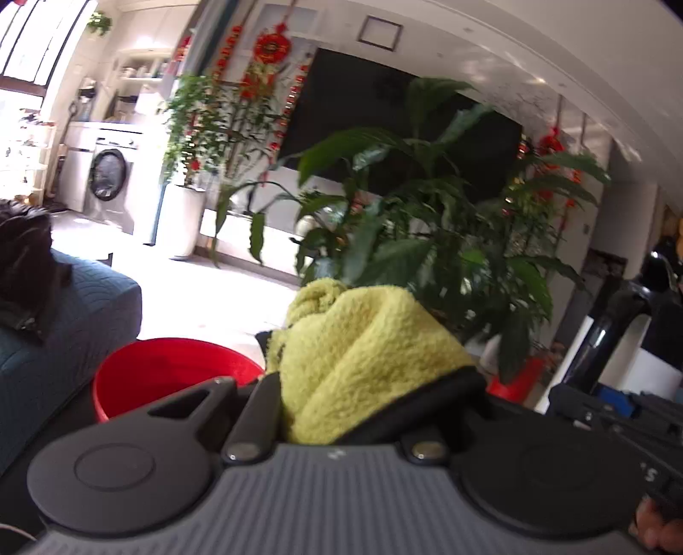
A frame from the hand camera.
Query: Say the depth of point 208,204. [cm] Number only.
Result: 232.4
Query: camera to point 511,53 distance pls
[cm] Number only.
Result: 177.2
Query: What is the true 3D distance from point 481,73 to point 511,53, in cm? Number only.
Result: 35.6
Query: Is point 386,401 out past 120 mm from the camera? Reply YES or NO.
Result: NO.
